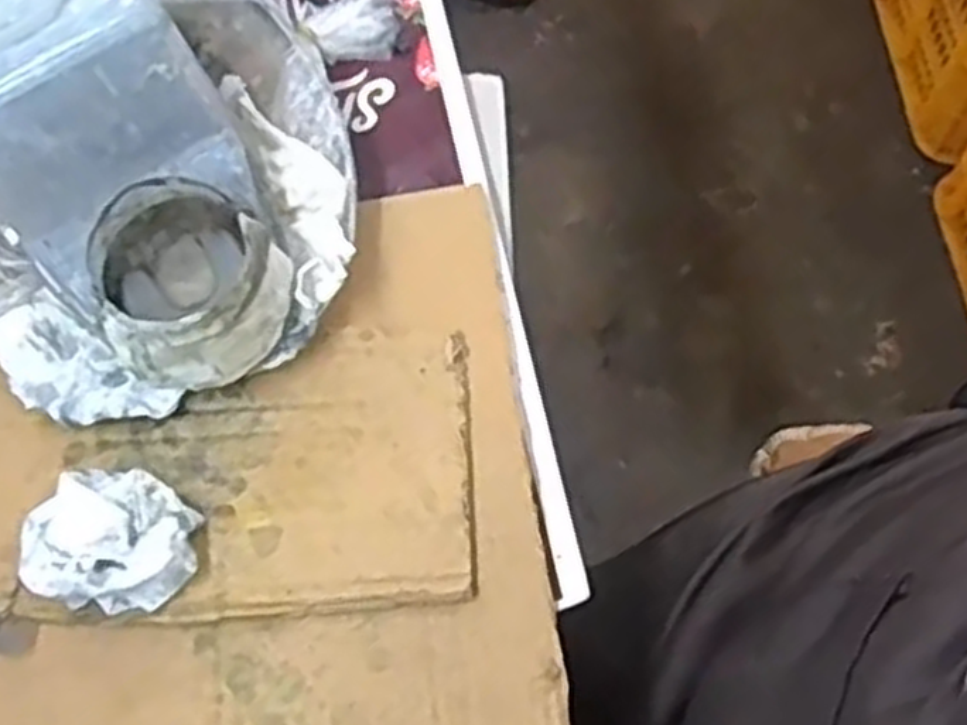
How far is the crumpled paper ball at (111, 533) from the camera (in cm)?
44.0
